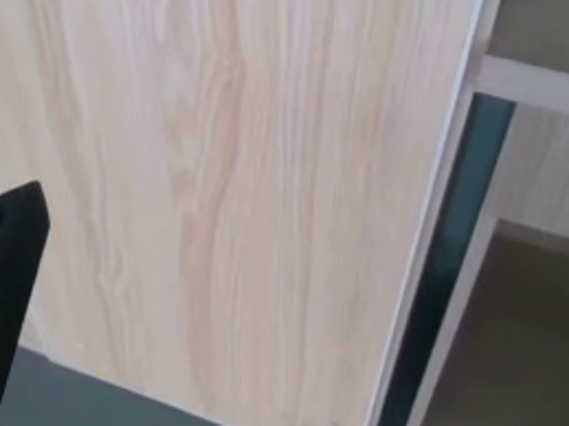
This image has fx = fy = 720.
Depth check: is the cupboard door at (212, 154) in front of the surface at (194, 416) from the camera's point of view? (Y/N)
Y
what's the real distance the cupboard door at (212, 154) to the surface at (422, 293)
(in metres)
approx. 0.269 metres
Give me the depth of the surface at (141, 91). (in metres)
approx. 0.559 metres
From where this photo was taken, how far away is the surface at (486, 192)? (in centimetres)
approx. 54.2 centimetres
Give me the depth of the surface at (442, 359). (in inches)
approx. 28.7 inches
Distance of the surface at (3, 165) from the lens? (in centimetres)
approx. 69.0 centimetres
